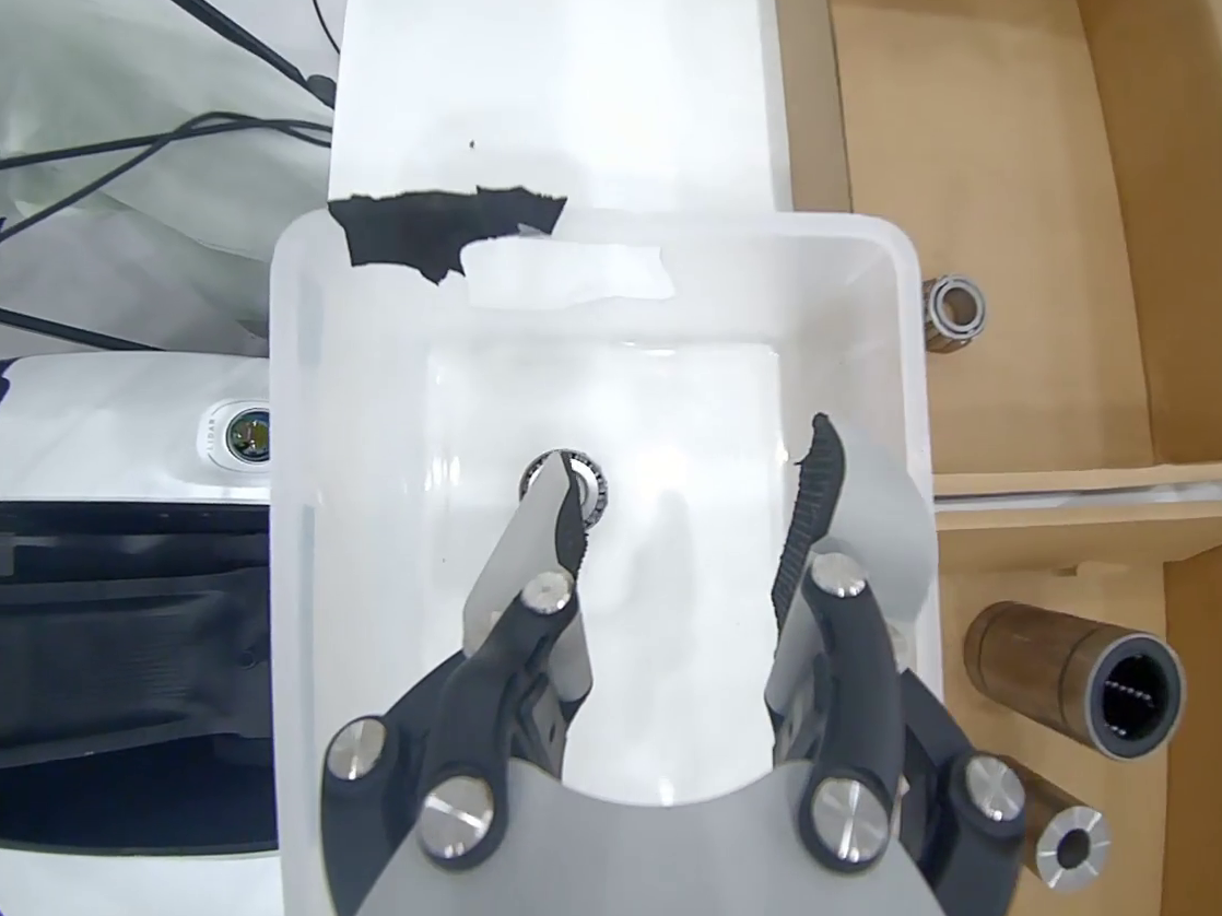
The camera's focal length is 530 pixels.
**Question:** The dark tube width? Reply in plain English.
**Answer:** Around 47 mm, I'd say.

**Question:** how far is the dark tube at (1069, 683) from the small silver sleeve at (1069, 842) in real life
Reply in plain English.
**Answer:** Close to 77 mm.

